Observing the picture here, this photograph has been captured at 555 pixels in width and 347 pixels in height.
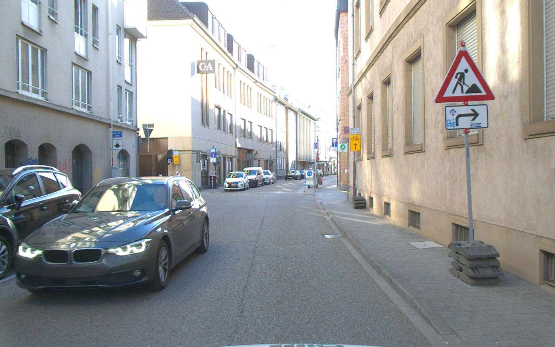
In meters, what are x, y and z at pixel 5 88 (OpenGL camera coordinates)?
(-7.44, 2.10, -12.57)

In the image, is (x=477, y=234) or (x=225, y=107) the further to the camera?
(x=225, y=107)

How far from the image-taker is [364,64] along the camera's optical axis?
18.3 m

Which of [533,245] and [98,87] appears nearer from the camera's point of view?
[533,245]

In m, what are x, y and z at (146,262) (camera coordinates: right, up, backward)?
(-1.73, -1.13, -5.99)

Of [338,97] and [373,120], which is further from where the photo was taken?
[338,97]

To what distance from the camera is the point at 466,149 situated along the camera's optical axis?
26.5 feet

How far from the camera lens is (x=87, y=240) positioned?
19.4 ft

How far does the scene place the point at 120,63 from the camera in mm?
21234

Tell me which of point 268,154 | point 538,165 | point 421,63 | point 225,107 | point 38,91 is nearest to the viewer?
point 538,165

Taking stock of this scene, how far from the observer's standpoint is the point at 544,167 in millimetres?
5725

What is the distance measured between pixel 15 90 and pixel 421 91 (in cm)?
1090

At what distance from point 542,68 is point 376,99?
9.81m

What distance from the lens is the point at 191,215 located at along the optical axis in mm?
7778

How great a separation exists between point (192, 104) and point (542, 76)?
3136 cm

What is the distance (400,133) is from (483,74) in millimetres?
6157

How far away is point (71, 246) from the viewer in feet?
19.3

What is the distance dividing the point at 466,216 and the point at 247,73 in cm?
4804

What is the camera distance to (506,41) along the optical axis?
6.56 metres

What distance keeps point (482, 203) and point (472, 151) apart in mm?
864

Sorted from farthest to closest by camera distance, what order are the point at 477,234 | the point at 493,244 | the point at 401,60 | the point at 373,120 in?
1. the point at 373,120
2. the point at 401,60
3. the point at 477,234
4. the point at 493,244

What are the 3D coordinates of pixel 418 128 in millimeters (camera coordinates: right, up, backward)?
(3306, 982, -11339)

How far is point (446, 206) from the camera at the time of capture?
357 inches
